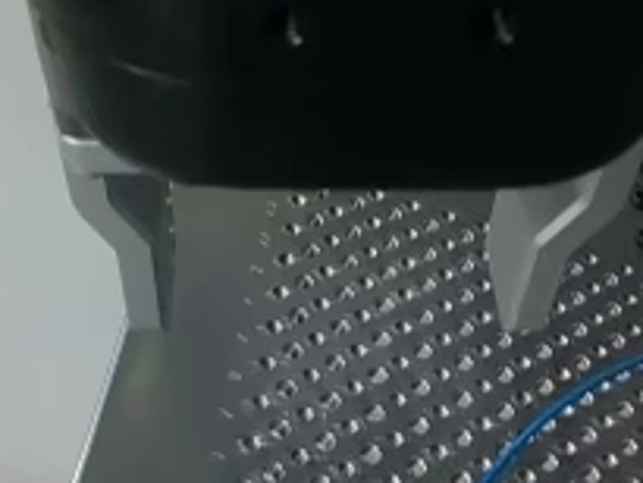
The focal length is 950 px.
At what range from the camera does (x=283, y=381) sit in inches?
16.10

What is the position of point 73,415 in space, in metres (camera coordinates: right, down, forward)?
(-0.098, 0.069, 0.371)

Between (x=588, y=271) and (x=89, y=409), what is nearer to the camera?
(x=89, y=409)

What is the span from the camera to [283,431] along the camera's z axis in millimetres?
397

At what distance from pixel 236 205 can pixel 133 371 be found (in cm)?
10.9

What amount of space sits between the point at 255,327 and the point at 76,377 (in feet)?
0.27

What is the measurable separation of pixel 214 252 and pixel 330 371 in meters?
0.08

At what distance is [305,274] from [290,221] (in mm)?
32

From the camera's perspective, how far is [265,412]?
1.302ft

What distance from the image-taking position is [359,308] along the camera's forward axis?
44.6 cm

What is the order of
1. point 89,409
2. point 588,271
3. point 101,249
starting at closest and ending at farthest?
point 89,409, point 101,249, point 588,271

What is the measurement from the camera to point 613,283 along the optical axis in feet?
1.67

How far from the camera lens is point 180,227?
445mm

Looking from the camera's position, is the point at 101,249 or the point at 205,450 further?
the point at 101,249

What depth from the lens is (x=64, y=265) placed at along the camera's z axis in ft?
1.38

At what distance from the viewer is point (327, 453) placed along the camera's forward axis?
0.39 meters

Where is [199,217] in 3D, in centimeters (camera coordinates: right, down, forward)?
(-5.8, -1.1, 45.2)

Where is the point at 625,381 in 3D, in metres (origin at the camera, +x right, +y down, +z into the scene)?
(0.146, 0.067, 0.468)

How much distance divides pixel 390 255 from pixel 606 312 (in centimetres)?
11.6

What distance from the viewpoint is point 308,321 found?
17.05 inches

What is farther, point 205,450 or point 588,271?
point 588,271

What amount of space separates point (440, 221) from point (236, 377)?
0.15 meters

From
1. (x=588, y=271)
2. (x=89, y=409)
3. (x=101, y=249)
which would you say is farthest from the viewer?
(x=588, y=271)
